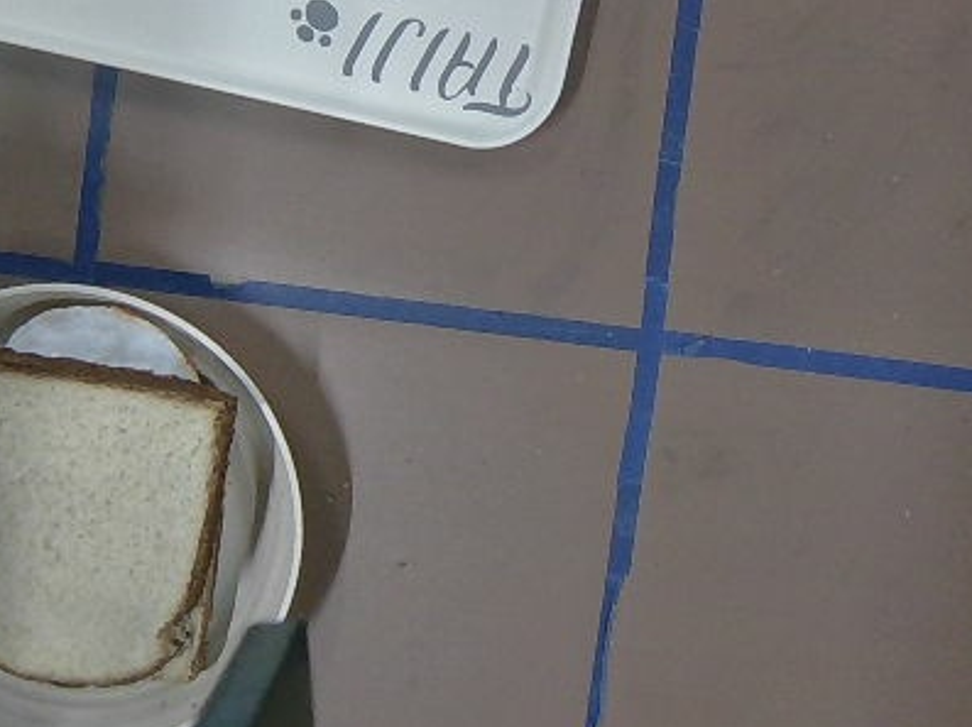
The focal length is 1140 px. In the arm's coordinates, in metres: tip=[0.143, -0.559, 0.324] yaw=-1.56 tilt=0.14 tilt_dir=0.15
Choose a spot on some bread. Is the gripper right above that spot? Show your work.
Bread: pixel (84, 480)
Spot straight below the gripper: (613, 384)
Offset right in the picture: about -0.209 m
Offset up in the picture: about -0.030 m
Picture right, in the arm's axes = (cos(yaw), sin(yaw)) = (cos(-1.56), sin(-1.56)) = (0.011, -1.000)
Picture up, in the arm's axes = (-sin(yaw), cos(yaw)) = (1.000, 0.011)
Move = offset right * picture right + offset up * picture up = -0.209 * (0.011, -1.000) + (-0.030) * (1.000, 0.011) = (-0.032, 0.209) m
New position = tip + move = (0.143, -0.559) + (-0.032, 0.209) = (0.111, -0.350) m
Length of the move = sqrt((-0.032)^2 + 0.209^2) = 0.211 m
Lined up (within 0.02 m)? 0.211 >= 0.02, so no
